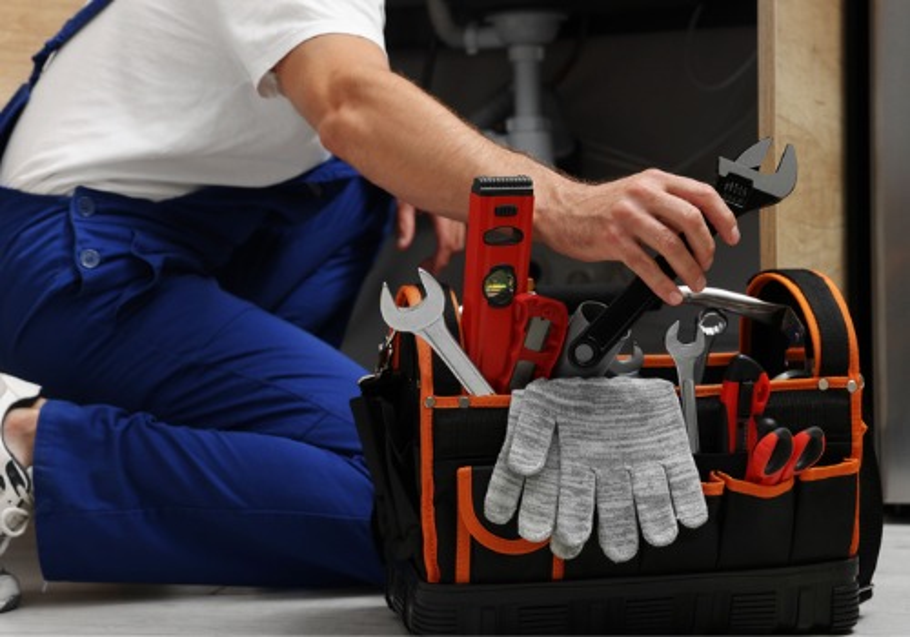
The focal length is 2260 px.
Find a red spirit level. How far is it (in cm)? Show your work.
Pixel: (495, 272)
Edge pixels: (494, 388), (503, 177)
Apparent size = √((503 - 494)² + (388 - 177)²) = 211 px
Physical size ≈ 16.9 cm
Distance from the camera = focal length · physical size / apparent size = 2260 · 16.9 / 211 = 181.0 cm
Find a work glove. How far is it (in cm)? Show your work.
Pixel: (610, 461)
Edge pixels: (532, 383), (677, 532)
Apparent size = √((677 - 532)² + (532 - 383)²) = 208 px
Physical size ≈ 16.8 cm
Distance from the camera = focal length · physical size / apparent size = 2260 · 16.8 / 208 = 182.5 cm
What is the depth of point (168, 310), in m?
2.300
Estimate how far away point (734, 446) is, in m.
1.914
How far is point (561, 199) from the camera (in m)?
1.867
